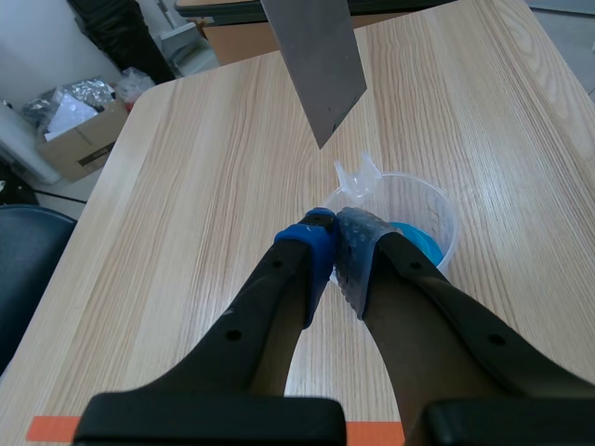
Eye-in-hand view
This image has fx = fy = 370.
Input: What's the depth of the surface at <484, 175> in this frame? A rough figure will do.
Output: 34 cm, roughly.
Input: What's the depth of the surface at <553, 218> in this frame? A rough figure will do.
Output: 29 cm, roughly.
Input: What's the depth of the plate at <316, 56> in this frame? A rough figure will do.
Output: 19 cm, roughly.
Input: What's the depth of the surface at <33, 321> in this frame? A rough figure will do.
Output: 40 cm, roughly.
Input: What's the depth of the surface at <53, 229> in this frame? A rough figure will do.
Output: 46 cm, roughly.
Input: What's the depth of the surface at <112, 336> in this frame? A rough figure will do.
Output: 36 cm, roughly.
